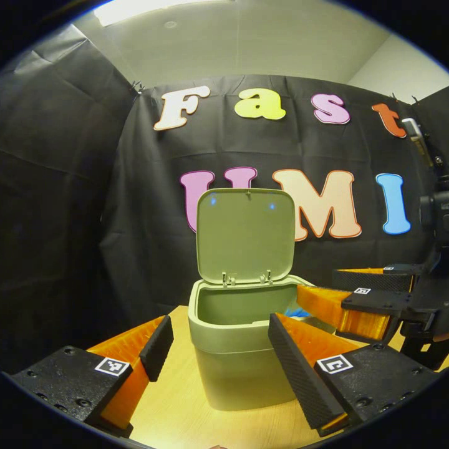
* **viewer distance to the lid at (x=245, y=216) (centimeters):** 35.0
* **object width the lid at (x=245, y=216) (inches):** 7.3
